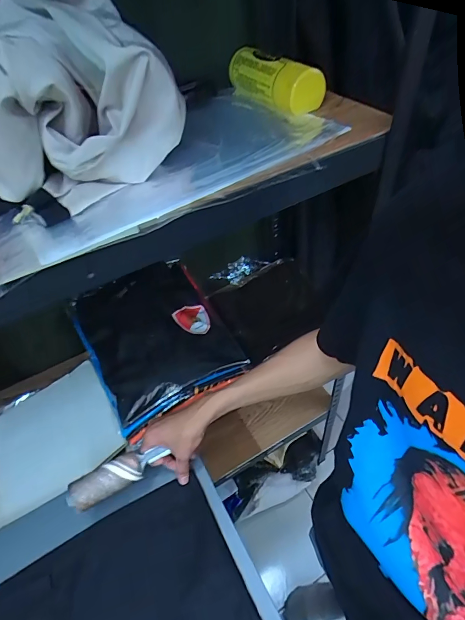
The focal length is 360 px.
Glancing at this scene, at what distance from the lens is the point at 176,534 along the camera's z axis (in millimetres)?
538

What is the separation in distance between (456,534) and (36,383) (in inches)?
32.98

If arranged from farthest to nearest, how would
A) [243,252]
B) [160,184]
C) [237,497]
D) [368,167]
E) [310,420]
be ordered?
[237,497]
[310,420]
[243,252]
[368,167]
[160,184]

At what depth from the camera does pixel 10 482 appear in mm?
667

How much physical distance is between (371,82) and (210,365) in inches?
23.69

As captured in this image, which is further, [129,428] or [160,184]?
[129,428]

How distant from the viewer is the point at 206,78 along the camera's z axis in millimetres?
637

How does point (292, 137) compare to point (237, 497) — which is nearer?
point (292, 137)

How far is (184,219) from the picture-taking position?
1.245ft

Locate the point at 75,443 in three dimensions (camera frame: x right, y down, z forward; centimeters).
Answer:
(-30.9, 26.2, 70.1)

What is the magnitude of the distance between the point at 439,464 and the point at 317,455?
1255 mm

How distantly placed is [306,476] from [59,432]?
966mm

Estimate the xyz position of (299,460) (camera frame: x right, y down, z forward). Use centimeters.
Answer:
(26.5, 59.8, 141.7)

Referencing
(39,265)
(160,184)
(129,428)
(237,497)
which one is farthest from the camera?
(237,497)

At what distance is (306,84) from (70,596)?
31.14 inches

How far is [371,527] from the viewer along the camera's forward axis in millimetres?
370

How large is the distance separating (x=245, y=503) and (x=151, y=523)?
87.5cm

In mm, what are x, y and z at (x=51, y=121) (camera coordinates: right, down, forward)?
(-178, -185, 351)

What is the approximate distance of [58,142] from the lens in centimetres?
36.2

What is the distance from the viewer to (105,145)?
0.37 metres

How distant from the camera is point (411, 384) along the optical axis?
11.61 inches

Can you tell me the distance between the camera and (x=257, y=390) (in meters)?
0.55

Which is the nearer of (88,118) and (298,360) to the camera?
(88,118)
